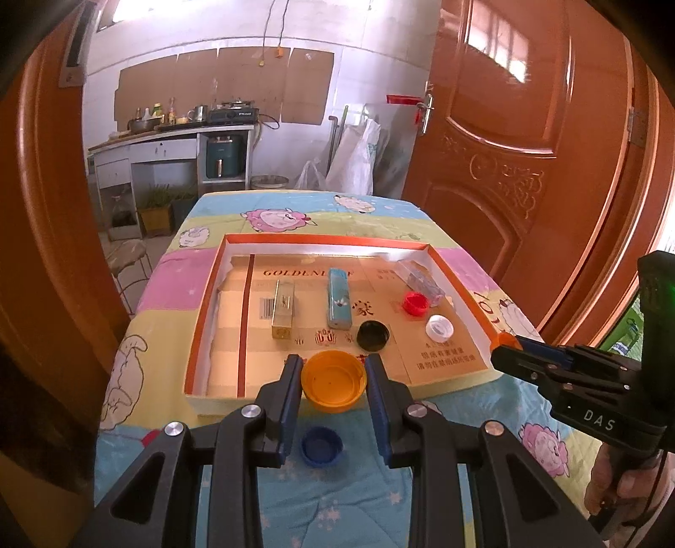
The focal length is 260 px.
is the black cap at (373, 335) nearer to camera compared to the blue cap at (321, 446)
nope
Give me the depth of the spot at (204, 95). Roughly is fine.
133 centimeters
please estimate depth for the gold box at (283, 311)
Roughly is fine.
24 centimeters
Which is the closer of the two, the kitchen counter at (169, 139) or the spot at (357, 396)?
the spot at (357, 396)
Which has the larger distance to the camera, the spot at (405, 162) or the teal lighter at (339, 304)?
the spot at (405, 162)
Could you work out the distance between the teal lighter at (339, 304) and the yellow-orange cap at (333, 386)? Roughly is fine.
15 centimeters
